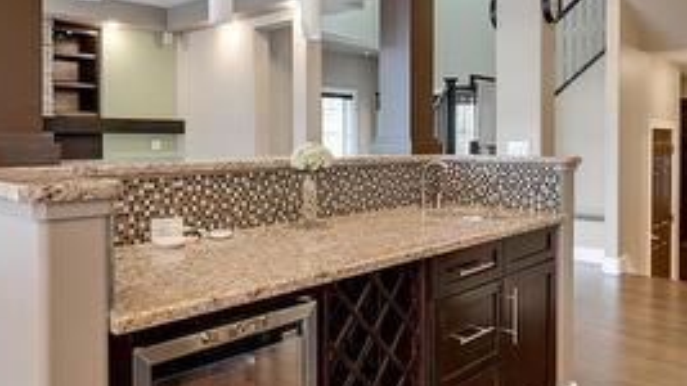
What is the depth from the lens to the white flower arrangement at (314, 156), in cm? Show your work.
Opposite edges: (289, 158), (335, 158)
True span parallel to the image plane ≈ 16.5 cm
Span in pixels = 335 - 289 = 46 px
Focal length ≈ 600 px
Depth = focal length * true span / span in pixels = 600 * 16.5 / 46 = 215.2 cm
